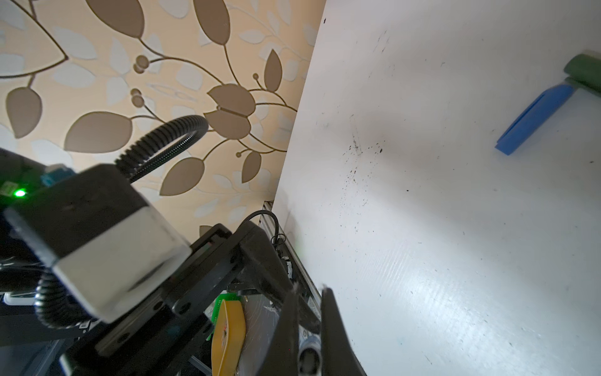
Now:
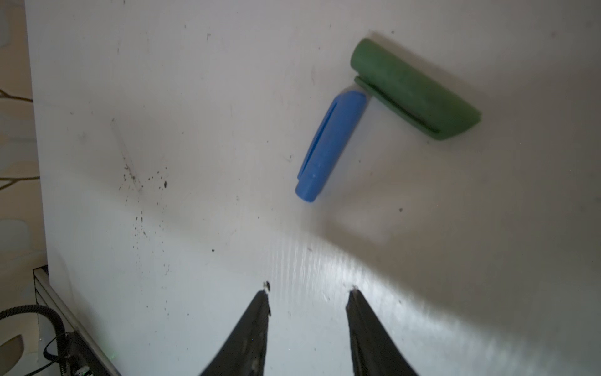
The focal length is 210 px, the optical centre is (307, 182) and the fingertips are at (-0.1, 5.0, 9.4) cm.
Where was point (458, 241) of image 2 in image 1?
out of view
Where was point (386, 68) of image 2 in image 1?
[595, 70]
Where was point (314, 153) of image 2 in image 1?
[518, 123]
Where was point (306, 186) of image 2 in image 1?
[507, 144]
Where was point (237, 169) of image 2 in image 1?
[444, 139]
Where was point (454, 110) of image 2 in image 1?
out of view
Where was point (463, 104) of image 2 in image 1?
out of view
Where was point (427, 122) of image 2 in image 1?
out of view
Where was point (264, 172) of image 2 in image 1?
[469, 139]
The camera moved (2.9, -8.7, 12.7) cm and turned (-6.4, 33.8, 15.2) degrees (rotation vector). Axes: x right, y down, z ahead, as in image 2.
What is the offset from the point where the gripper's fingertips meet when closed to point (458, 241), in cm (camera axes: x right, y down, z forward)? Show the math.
Same point in image 1: out of view, so can't triangulate
Estimated depth ≈ 9.4 cm
Right of the camera ≈ 6.7 cm
Down from the camera ≈ 2.4 cm
Offset = (right, down, depth) − fingertips = (6.7, 2.4, 9.4) − (-0.1, 5.0, 9.4) = (6.8, -2.6, 0.0) cm
Would the fingertips close on that exact spot? no
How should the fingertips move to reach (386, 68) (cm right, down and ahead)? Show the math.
Same point in image 1: (595, 70)
Lens distortion: small, but non-square pixels can throw off triangulation
Estimated depth ≈ 9.0 cm
Right of the camera ≈ 3.4 cm
Down from the camera ≈ -4.6 cm
Offset = (right, down, depth) − fingertips = (3.4, -4.6, 9.0) − (-0.1, 5.0, 9.4) = (3.5, -9.6, -0.4) cm
Would the fingertips close on that exact spot? no
